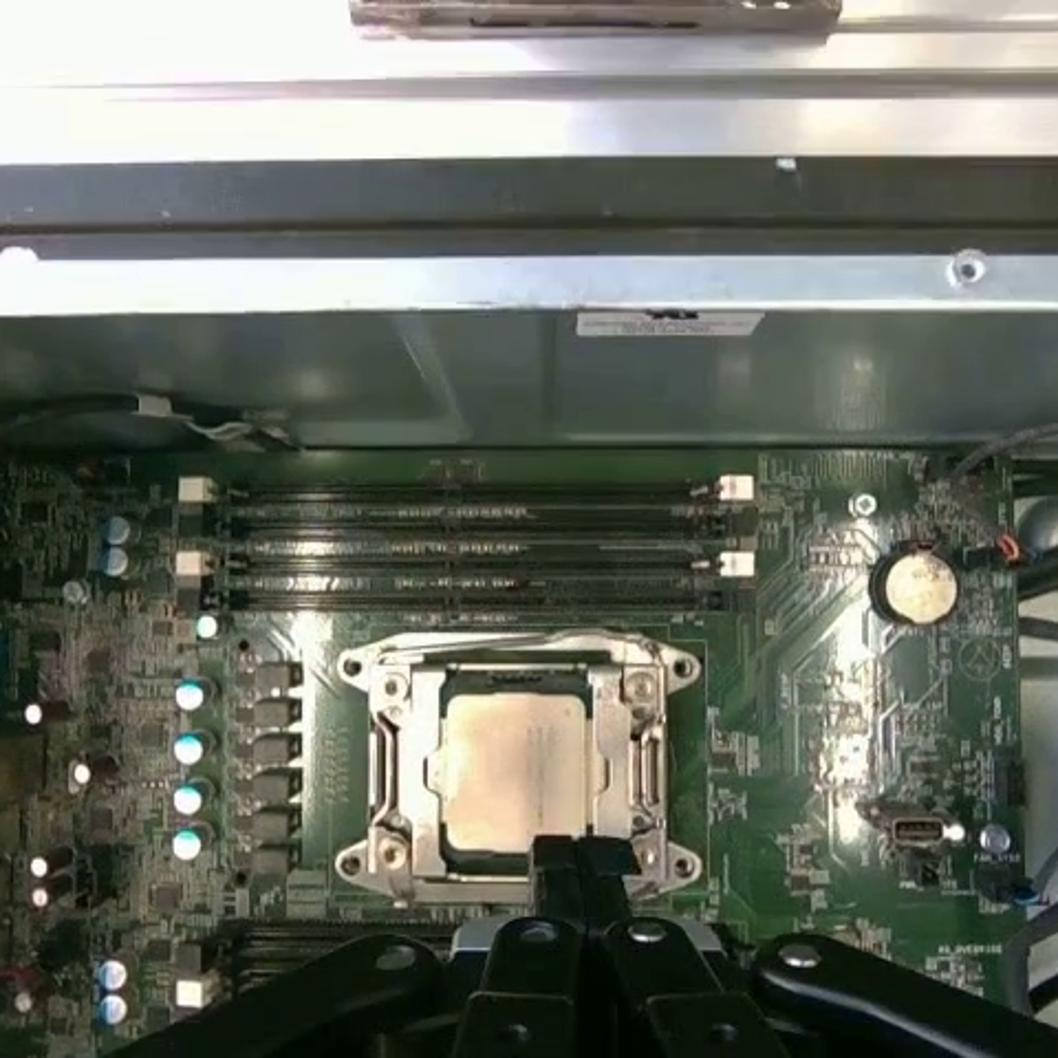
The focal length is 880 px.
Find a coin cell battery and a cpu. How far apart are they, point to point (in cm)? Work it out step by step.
Coin cell battery: at (907, 583), depth ≈ 24.7 cm
Cpu: at (510, 772), depth ≈ 24.4 cm
Difference in the image plane ≈ 12.4 cm
Depth difference = 24.7 − 24.4 = 0.3 cm
Straight-line distance = √(difference in the image plane² + depth difference²) = √(12.4² + 0.3²) = 12.4 cm
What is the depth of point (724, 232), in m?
0.106
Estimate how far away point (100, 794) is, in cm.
25.4
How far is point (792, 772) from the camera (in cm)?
25.0
